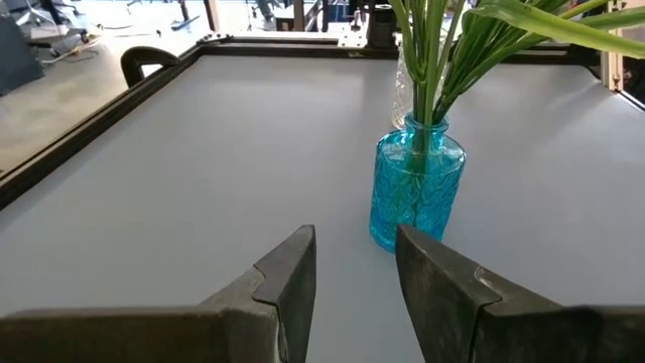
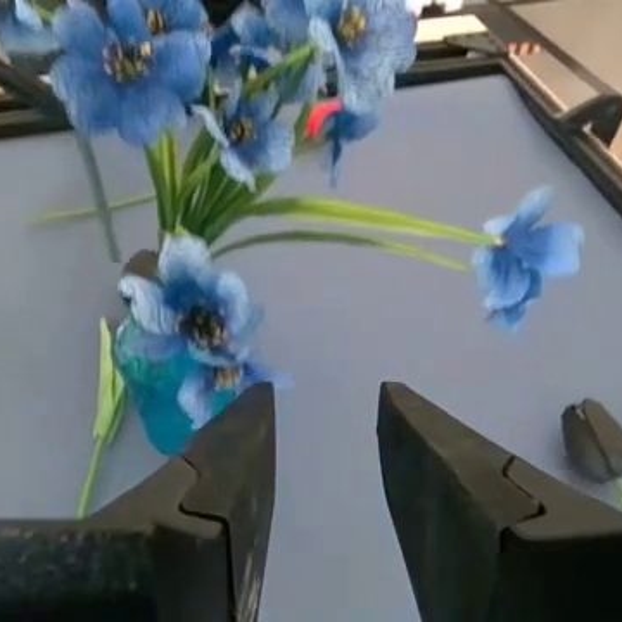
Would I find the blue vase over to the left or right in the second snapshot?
Left.
